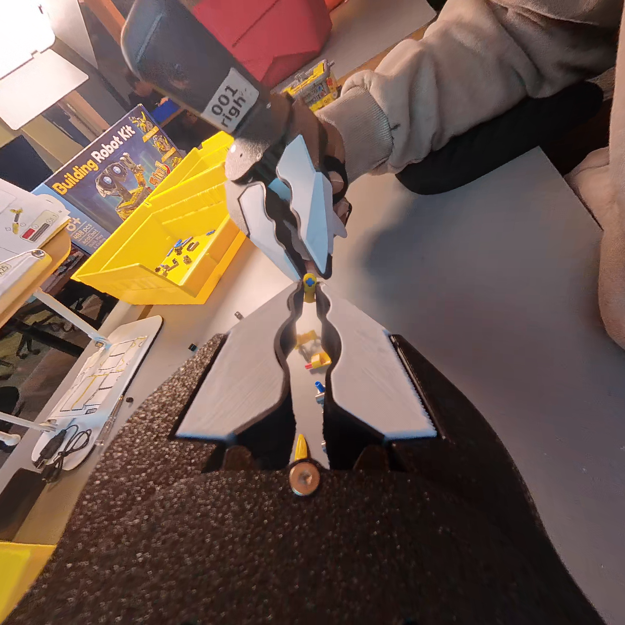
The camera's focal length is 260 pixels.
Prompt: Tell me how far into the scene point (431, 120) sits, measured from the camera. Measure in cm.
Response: 25 centimetres

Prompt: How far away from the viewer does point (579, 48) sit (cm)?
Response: 22 centimetres

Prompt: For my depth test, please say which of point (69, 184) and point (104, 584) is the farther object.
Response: point (69, 184)

